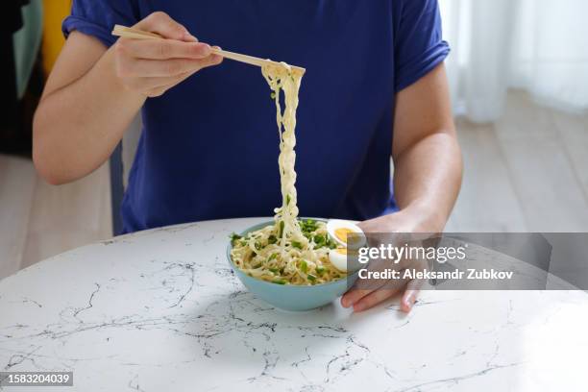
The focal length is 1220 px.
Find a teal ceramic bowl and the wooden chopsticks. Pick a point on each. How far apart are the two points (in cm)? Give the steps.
Teal ceramic bowl: at (290, 291), depth ≈ 122.4 cm
Wooden chopsticks: at (218, 52), depth ≈ 123.9 cm
Gap in the image plane ≈ 25.3 cm
Depth gap = 123.9 - 122.4 = 1.5 cm
Straight-line distance = √(gap in the image plane² + depth gap²) = √(25.3² + 1.5²) = 25.3 cm
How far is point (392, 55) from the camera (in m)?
1.500
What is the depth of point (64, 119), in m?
1.387
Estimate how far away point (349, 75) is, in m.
1.498
